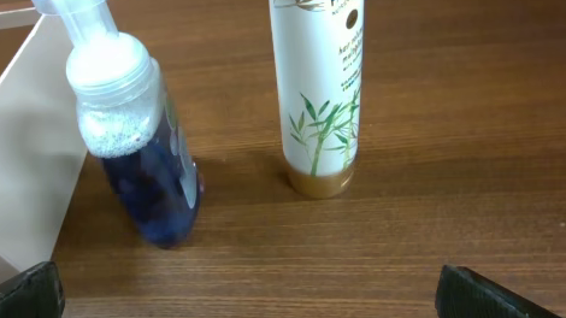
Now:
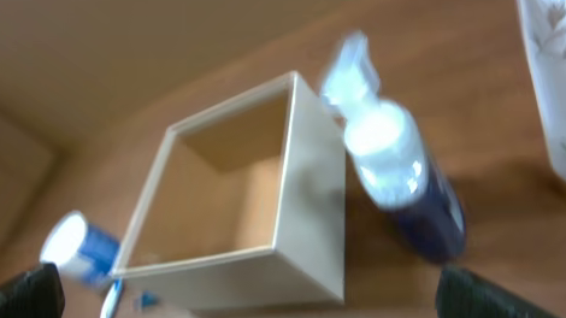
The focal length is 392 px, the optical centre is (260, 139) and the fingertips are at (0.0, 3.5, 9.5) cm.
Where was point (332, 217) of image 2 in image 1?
[54, 183]
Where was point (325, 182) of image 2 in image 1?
[57, 143]
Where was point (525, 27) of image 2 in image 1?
out of view
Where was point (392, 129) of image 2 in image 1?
[125, 62]
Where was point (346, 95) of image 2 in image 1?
out of view
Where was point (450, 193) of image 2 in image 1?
[187, 162]
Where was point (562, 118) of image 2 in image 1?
[292, 85]
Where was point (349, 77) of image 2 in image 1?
out of view
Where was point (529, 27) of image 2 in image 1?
out of view
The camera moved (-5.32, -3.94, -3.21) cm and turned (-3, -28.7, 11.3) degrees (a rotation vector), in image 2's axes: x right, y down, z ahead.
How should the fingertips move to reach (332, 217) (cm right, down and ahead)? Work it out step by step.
In image 1: (54, 183)
Lens distortion: small
Corrected for the turn = (54, 183) rotated by (3, 28.7, -11.3) degrees = (275, 175)
Parallax in x = 275 - 332 = -57 px
Pixels from centre = 275 - 260 = 15 px
Depth = (focal length * move right - pixels from centre * move ahead) / parallax = (392 * (-5.32) - 15 * (-3.21)) / (-57) = (-2085.44 - (-48.15)) / (-57) = -2037.29 / (-57) = 35.7 cm
Right of the camera = (x - centre x) * depth / focal length = (332 - 260) * 35.7 / 392 = 6.6 cm
Down from the camera = (y - centre y) * depth / focal length = (217 - 139) * 35.7 / 392 = 7.1 cm
Offset = (right, down, depth) - fingertips = (6.6, 7.1, 35.7) - (0.0, 3.5, 9.5) = (6.6, 3.6, 26.2) cm
Between the fingers? no
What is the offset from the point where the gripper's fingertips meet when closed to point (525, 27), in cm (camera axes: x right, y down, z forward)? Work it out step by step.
In image 1: out of view, so can't triangulate
Depth: about 17.0 cm
Right of the camera: about 11.7 cm
Down from the camera: about -4.9 cm
Offset = (right, down, depth) - fingertips = (11.7, -4.9, 17.0) - (0.0, 3.5, 9.5) = (11.7, -8.4, 7.5) cm
Between the fingers? no
